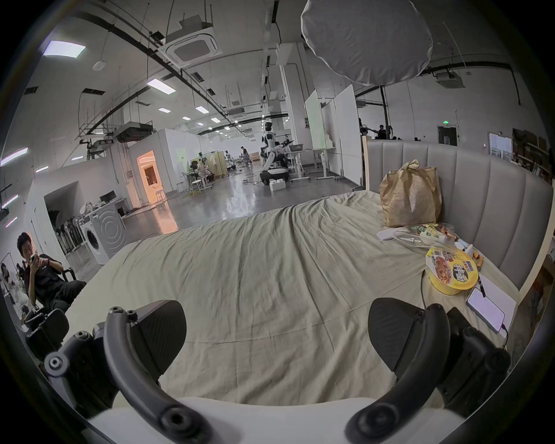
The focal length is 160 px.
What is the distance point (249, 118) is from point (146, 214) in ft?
18.845

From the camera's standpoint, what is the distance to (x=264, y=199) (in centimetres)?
308.3

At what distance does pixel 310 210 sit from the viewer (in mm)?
905

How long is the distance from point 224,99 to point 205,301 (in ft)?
26.932

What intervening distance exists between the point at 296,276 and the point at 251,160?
657.9 cm

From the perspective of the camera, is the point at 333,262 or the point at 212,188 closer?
the point at 333,262

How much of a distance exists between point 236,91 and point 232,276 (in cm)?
799.7

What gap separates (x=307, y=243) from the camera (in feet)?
2.034

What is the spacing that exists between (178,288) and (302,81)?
6672mm

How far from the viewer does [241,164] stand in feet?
21.275

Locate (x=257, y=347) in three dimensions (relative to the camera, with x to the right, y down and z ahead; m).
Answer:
(-0.043, 0.270, 0.285)

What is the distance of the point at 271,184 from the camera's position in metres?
3.389

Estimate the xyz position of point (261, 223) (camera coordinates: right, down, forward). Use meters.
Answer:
(-0.084, 0.004, 0.858)

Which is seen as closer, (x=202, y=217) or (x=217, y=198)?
(x=202, y=217)

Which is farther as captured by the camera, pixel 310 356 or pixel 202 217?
pixel 202 217

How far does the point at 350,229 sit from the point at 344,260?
0.197 metres

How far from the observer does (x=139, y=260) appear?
2.276 feet

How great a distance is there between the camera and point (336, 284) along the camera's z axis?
41.3cm

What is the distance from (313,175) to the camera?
4.144 metres

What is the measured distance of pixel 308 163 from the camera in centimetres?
522.5

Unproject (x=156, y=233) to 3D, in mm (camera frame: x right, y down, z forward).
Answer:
(-2288, 215, 2556)

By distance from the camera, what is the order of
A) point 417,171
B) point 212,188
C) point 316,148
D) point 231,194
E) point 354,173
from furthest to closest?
point 212,188
point 231,194
point 316,148
point 354,173
point 417,171

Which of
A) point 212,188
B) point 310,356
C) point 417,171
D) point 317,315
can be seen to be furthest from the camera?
point 212,188
